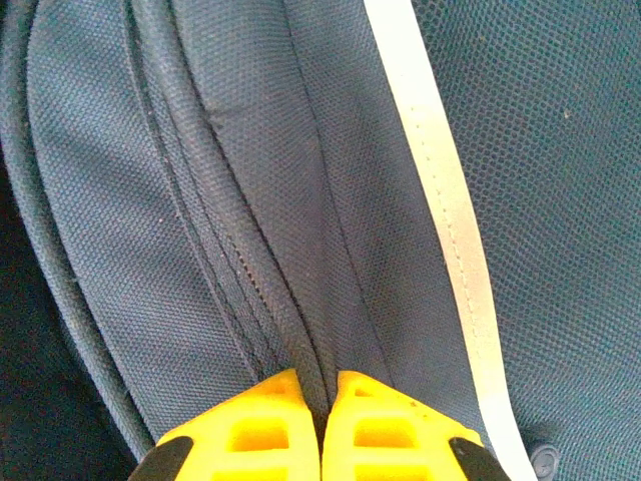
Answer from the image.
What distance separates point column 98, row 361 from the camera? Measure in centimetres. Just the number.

10.3

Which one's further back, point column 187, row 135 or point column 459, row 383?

point column 459, row 383

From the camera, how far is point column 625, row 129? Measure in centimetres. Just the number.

10.6

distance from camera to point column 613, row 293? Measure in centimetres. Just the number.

11.4

